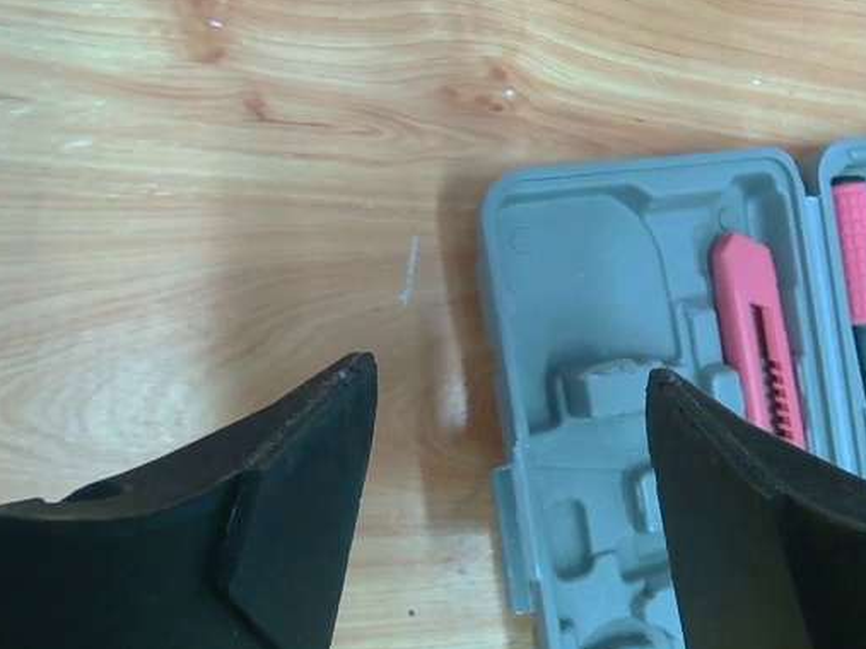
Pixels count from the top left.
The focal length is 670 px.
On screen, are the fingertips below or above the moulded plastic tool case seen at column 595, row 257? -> below
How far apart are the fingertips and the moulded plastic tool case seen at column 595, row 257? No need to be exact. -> 9 cm
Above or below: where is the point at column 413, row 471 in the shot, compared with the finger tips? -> below
